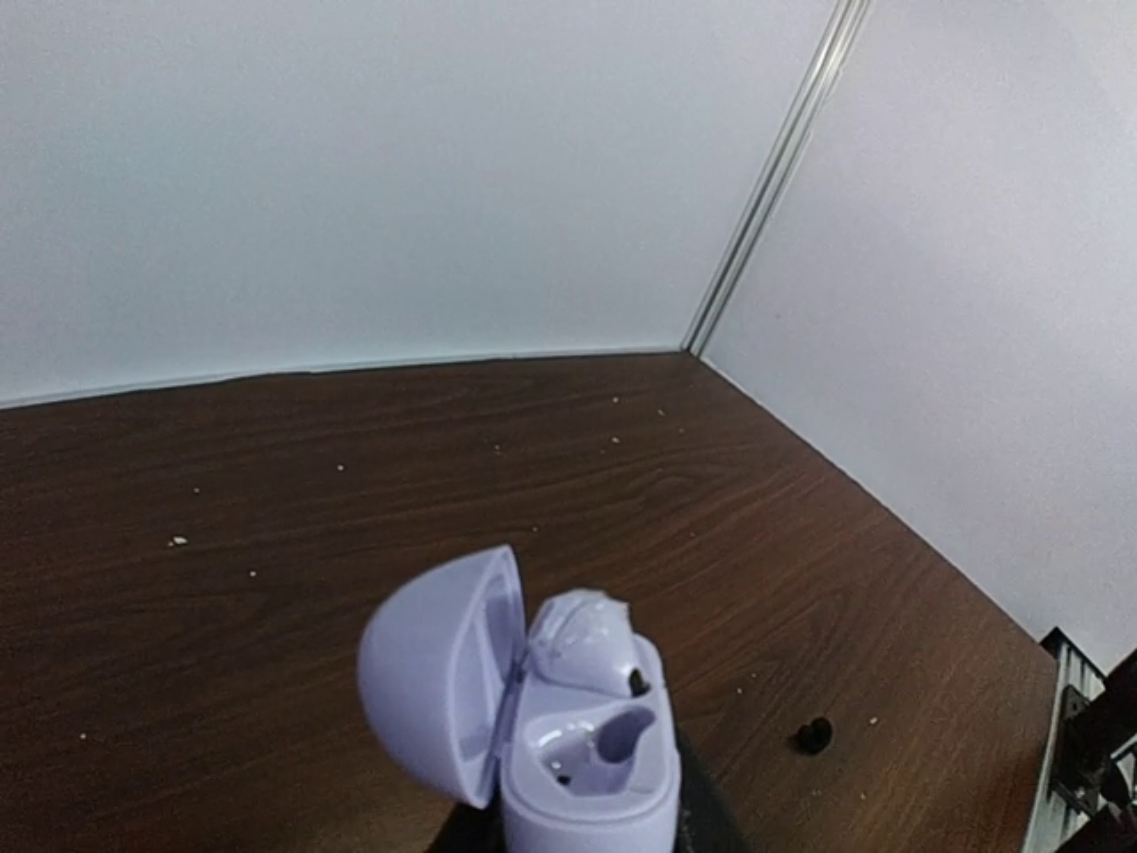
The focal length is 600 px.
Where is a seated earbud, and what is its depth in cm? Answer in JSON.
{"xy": [590, 645], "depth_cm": 7.6}
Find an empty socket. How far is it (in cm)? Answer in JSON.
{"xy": [620, 733], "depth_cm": 7.2}
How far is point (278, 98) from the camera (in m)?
0.363
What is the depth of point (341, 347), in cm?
54.3
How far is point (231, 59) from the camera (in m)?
0.320
